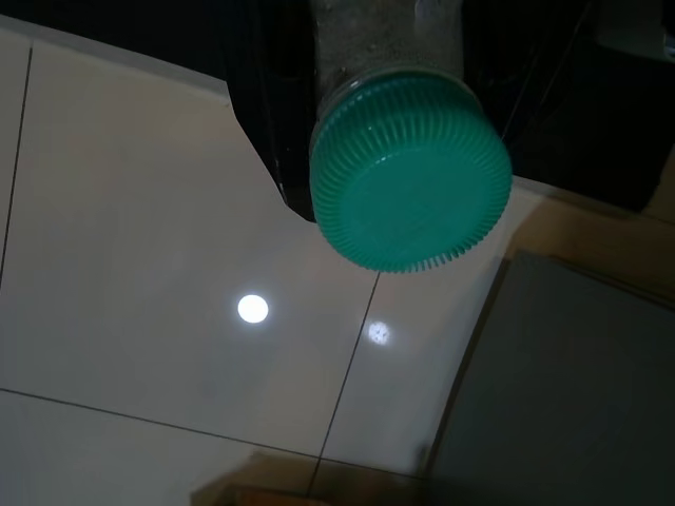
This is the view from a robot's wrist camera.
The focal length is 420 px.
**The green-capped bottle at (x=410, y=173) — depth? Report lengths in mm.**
64 mm

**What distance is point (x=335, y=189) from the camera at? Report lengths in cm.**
6.4 cm

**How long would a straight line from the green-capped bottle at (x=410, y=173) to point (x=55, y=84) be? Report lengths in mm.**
722 mm

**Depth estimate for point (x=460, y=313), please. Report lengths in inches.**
29.4 in

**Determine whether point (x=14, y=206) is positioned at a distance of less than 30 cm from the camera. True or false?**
false

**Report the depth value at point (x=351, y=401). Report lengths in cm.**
77.3 cm

